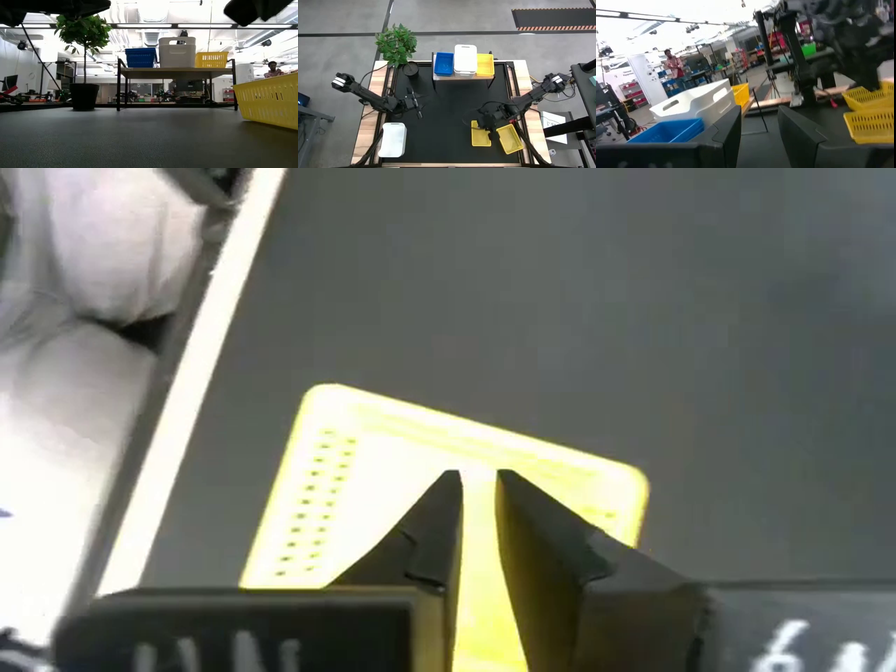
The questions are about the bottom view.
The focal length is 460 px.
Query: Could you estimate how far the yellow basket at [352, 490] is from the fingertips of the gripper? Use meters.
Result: 0.160 meters
